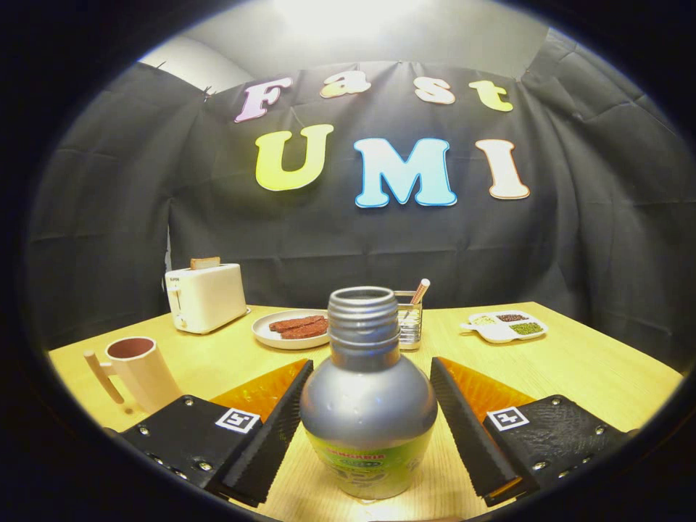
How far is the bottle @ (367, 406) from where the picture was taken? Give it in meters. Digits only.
0.077

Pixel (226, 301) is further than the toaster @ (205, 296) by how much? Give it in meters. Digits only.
0.076

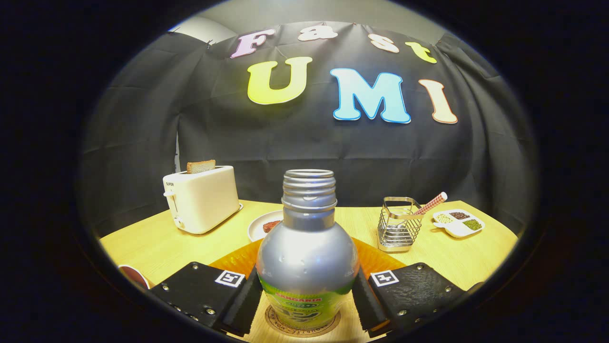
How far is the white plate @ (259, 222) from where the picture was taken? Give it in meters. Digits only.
0.334

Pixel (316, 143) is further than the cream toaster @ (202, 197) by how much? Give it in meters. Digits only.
0.267

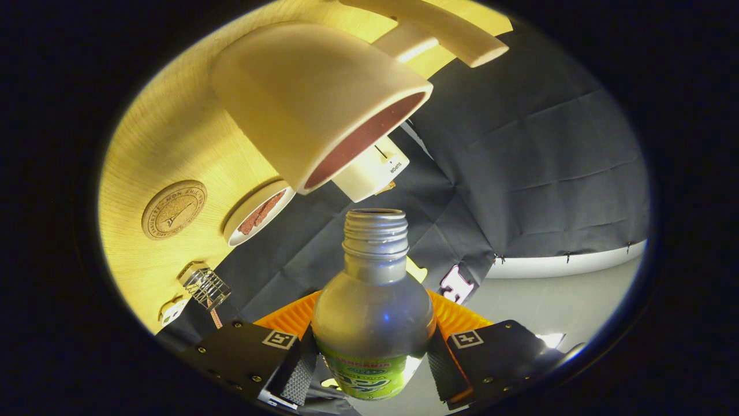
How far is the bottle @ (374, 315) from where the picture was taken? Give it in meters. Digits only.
0.071

